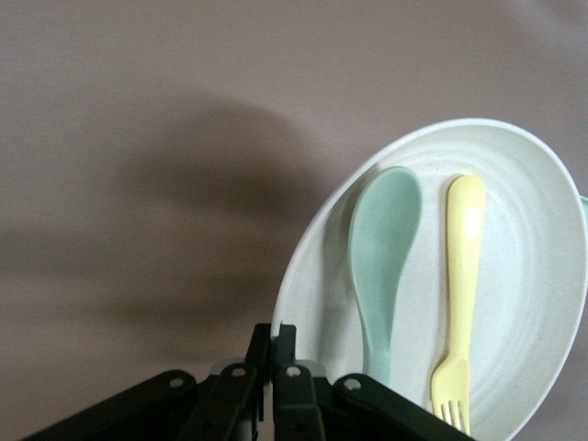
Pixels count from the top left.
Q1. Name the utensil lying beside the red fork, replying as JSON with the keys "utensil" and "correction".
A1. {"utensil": "spoon", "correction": "The fork is yellow, not red."}

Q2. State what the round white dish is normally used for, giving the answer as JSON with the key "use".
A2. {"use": "holding or serving food"}

Q3. Ranking the plate near (524,304) and point (94,386) by distance from the camera, which comes out farther?
A3. point (94,386)

Q4. Work out how far point (245,212) is from the camera's viewpoint. Round it.
A4. 28 cm

Q5. Tell me the distance from the camera to the fork near (459,294). Round it.
A5. 20 cm

Q6. Which of these is closer to the viewer: point (214,148) or point (234,354)?
A6. point (214,148)

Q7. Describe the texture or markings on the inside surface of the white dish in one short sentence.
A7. It has a faintly speckled surface with subtle curved ridges near the rim.

